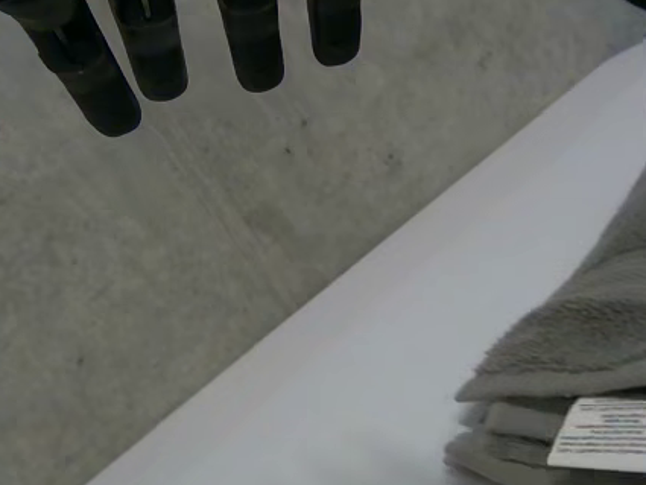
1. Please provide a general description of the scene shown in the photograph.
Four black gripper fingers extend into view from the top, above a mottled grey floor. A smooth white surface crosses the image diagonally, and folded grey fabric with a printed white label rests on it at the right.
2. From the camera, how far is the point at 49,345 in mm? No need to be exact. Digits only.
573
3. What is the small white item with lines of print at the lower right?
It is a label attached to a piece of folded grey fabric.
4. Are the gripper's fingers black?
Yes, the gripper's fingers are black.
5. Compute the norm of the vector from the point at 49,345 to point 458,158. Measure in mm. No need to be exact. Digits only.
530
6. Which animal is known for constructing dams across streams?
The beaver is known for constructing dams across streams.
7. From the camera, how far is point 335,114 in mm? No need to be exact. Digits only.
715
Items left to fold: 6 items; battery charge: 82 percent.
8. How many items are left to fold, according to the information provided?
There are 6 items left to fold.
